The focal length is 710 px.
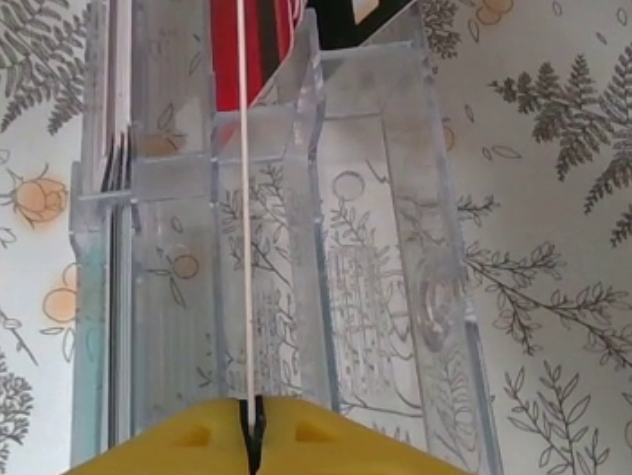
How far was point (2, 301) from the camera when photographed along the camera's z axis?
0.23 m

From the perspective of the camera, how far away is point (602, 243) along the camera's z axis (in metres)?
0.23

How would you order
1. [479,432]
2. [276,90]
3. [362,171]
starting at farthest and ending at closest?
[362,171]
[479,432]
[276,90]

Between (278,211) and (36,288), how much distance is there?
84 millimetres

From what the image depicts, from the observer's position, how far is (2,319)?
0.22 m

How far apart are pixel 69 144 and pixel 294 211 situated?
0.279ft

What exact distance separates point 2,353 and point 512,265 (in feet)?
0.54

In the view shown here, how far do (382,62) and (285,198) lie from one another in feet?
0.29

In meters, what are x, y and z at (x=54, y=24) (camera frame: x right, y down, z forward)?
(-0.101, -0.082, 0.257)

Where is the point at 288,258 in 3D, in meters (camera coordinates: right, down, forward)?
(-0.009, 0.006, 0.226)

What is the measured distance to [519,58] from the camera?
9.76 inches

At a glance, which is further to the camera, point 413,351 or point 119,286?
point 413,351

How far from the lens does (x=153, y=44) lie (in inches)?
9.90

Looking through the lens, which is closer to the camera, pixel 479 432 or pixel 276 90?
pixel 276 90

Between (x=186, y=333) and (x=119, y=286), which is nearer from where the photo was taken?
(x=119, y=286)

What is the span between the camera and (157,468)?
2.88 inches

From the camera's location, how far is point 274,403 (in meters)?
0.09

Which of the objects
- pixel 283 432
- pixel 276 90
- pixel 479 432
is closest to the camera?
pixel 283 432

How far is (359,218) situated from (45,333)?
0.353ft

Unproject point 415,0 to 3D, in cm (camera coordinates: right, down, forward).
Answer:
(2.0, -4.7, 13.8)

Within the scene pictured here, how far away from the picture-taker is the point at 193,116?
24.3 cm

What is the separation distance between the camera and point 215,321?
0.22 metres
